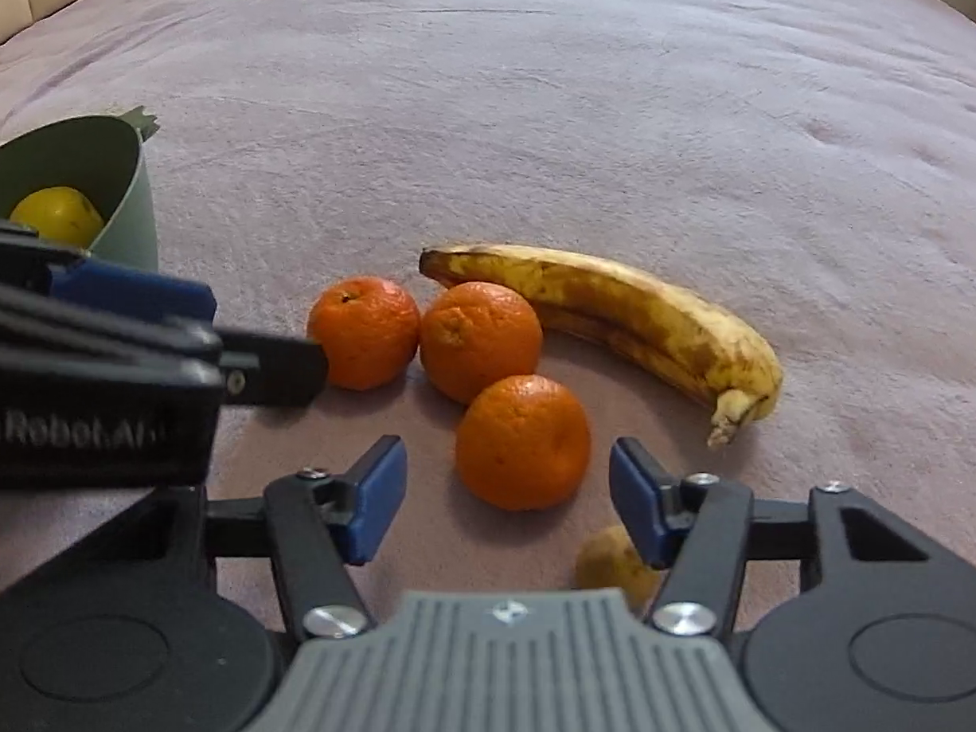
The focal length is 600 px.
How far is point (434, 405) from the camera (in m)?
0.227
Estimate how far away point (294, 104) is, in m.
0.419
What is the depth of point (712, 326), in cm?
20.9
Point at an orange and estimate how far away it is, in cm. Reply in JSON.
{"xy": [521, 452], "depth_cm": 18.3}
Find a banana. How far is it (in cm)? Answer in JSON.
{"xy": [681, 337], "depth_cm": 21.4}
